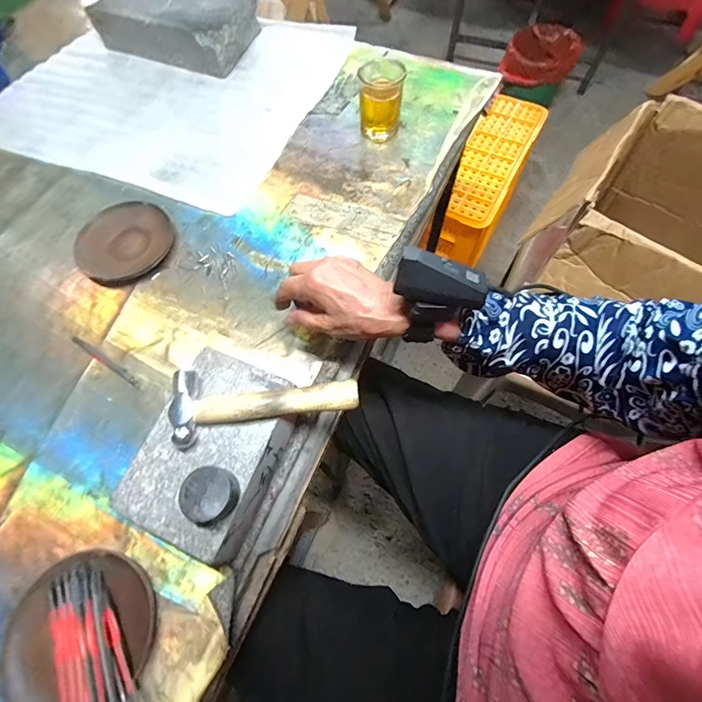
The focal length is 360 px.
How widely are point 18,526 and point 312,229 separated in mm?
422

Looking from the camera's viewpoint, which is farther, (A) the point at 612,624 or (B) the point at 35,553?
(B) the point at 35,553

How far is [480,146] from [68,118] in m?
0.88

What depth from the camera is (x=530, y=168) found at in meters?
1.34

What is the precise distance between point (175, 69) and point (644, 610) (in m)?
0.83

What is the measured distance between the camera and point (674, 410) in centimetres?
25.1

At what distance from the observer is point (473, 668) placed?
262mm

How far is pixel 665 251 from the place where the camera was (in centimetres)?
35.4

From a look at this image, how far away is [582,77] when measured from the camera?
1.42 meters

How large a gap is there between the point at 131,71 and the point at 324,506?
35.26 inches

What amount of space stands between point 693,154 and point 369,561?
2.862ft

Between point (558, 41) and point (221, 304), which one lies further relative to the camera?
point (558, 41)

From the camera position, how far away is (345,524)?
2.694 ft

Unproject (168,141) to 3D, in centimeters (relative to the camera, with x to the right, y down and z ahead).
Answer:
(-26.8, -30.7, 53.4)

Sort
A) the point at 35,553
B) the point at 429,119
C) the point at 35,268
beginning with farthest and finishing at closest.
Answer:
the point at 429,119 > the point at 35,268 > the point at 35,553

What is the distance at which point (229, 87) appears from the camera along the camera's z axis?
58.5cm

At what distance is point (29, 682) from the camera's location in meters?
0.27

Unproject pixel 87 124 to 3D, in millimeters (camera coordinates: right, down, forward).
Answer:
(-393, -337, 543)

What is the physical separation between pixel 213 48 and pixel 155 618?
0.73 meters

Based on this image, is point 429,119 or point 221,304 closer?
point 221,304

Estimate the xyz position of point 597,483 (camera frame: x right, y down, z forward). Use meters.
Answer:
(0.169, 0.091, 0.250)

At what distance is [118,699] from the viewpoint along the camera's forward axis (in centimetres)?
26.4

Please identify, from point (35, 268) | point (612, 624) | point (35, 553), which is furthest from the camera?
point (35, 268)
